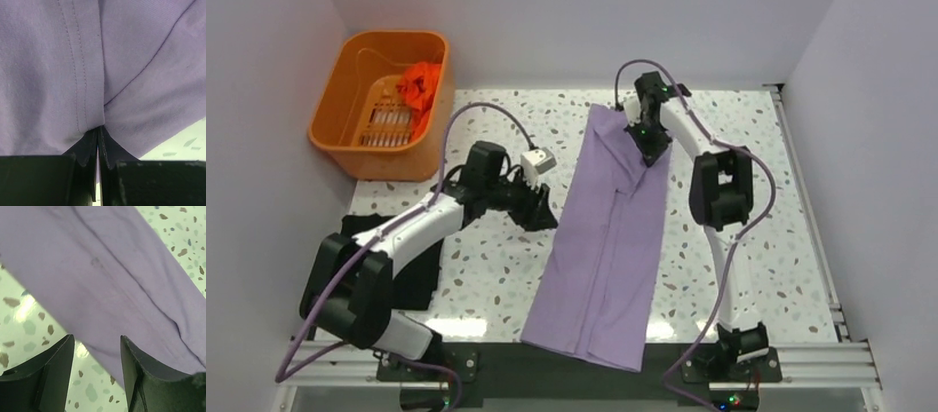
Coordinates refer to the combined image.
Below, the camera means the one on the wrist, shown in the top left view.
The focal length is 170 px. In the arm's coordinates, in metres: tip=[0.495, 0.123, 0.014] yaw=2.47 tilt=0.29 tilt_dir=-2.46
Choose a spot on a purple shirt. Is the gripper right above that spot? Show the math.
Purple shirt: at (44, 64)
Where the gripper would land: (97, 125)
Error right in the image ≈ -0.035 m
Error up in the image ≈ 0.058 m
Image right, in the arm's axes = (cos(yaw), sin(yaw)) = (cos(2.47), sin(2.47)) = (-0.783, 0.622)
Image up, in the arm's axes = (-sin(yaw), cos(yaw)) = (-0.622, -0.783)
Move = error right · image right + error up · image up = -0.035 · (-0.783, 0.622) + 0.058 · (-0.622, -0.783) = (-0.009, -0.067) m
Goal = tip + move = (0.495, 0.123) + (-0.009, -0.067) = (0.486, 0.056) m
Distance to move = √((-0.009)² + (-0.067)²) = 0.068 m
Lined up (within 0.02 m)? 0.068 ≥ 0.02, so no
